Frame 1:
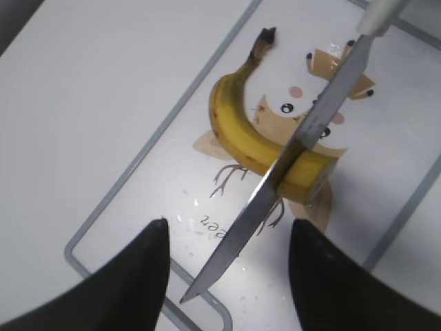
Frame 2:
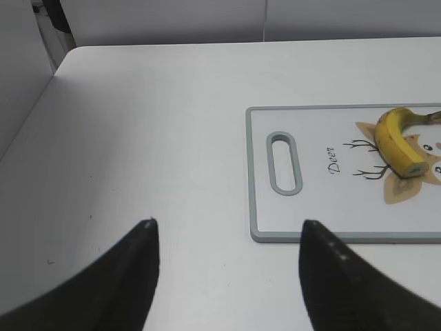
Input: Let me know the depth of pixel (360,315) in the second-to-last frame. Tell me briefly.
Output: Maybe 65 millimeters.
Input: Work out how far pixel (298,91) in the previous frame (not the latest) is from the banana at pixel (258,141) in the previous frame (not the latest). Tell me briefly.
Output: About 70 millimeters.
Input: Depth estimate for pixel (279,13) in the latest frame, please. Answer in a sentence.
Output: I'd say 677 millimeters.
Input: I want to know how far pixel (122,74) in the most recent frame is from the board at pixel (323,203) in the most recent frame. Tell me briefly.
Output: ~426 millimeters
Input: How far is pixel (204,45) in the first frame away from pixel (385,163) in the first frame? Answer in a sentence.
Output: They're about 202 millimeters apart.
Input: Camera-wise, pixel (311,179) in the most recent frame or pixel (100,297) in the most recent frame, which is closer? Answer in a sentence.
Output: Pixel (100,297) in the most recent frame sits closer.
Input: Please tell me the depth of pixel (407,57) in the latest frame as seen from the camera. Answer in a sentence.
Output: I'd say 614 millimeters.
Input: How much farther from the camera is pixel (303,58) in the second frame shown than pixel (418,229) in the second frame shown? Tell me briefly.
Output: Roughly 251 millimeters farther from the camera.
